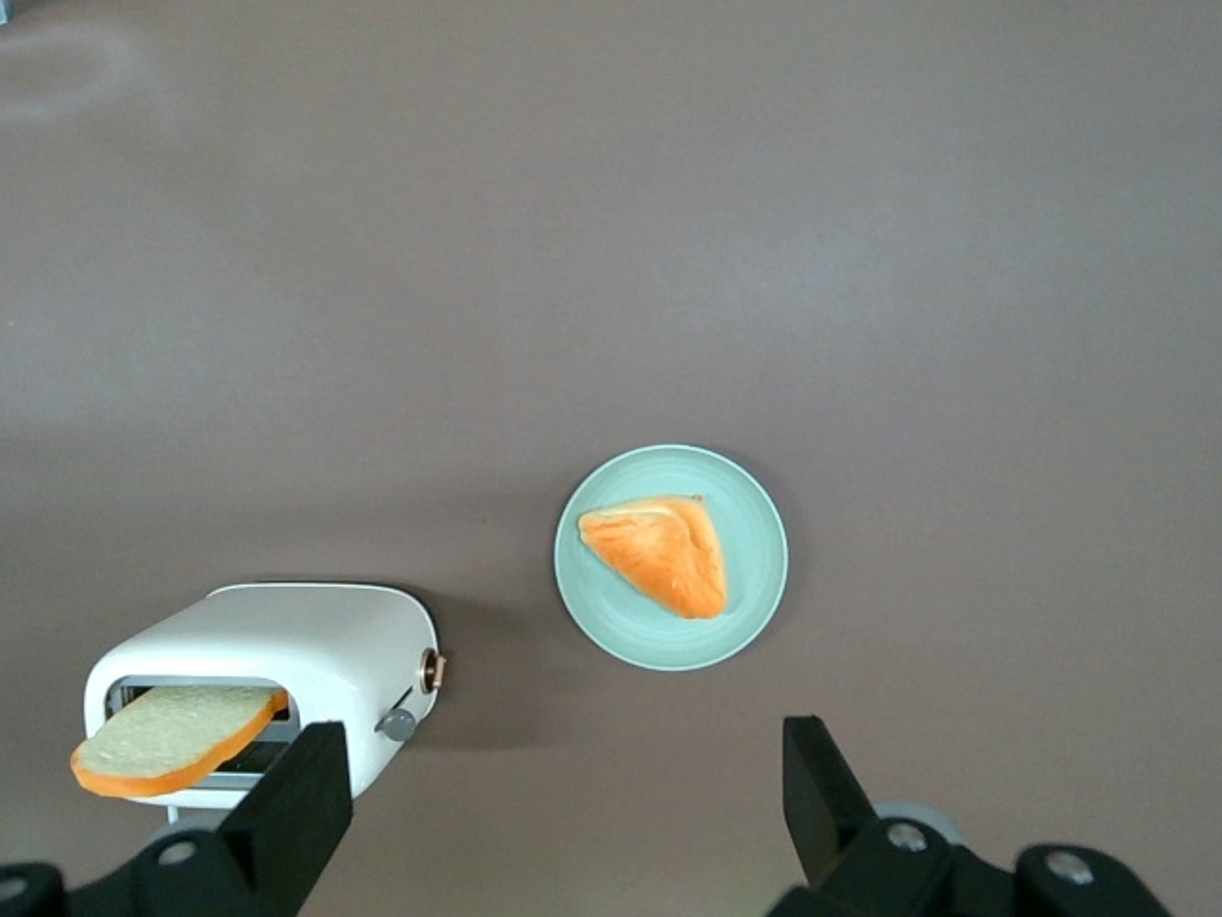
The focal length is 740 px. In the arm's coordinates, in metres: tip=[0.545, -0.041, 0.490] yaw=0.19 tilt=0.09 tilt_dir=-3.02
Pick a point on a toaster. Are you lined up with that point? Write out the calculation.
Toaster: at (258, 669)
Where the gripper would land: (664, 452)
Gap right in the image ~ -0.282 m
Gap up in the image ~ -0.133 m
Image right, in the arm's axes = (cos(yaw), sin(yaw)) = (cos(0.19), sin(0.19)) = (0.982, 0.189)
Image up, in the arm's axes = (-sin(yaw), cos(yaw)) = (-0.189, 0.982)
Move = gap right * image right + gap up * image up = -0.282 * (0.982, 0.189) + (-0.133) * (-0.189, 0.982) = (-0.252, -0.184) m
New position = tip + move = (0.545, -0.041) + (-0.252, -0.184) = (0.293, -0.225) m
Length of the move = sqrt((-0.252)**2 + (-0.184)**2) = 0.312 m
Lined up (within 0.02 m)? 0.312 >= 0.02, so no
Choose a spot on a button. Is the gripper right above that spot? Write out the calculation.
Button: at (398, 723)
Where the gripper would land: (664, 452)
Gap right in the image ~ -0.189 m
Gap up in the image ~ -0.179 m
Image right, in the arm's axes = (cos(yaw), sin(yaw)) = (cos(0.19), sin(0.19)) = (0.982, 0.189)
Image up, in the arm's axes = (-sin(yaw), cos(yaw)) = (-0.189, 0.982)
Move = gap right * image right + gap up * image up = -0.189 * (0.982, 0.189) + (-0.179) * (-0.189, 0.982) = (-0.152, -0.211) m
New position = tip + move = (0.545, -0.041) + (-0.152, -0.211) = (0.393, -0.252) m
Length of the move = sqrt((-0.152)**2 + (-0.211)**2) = 0.260 m
Lined up (within 0.02 m)? 0.260 >= 0.02, so no
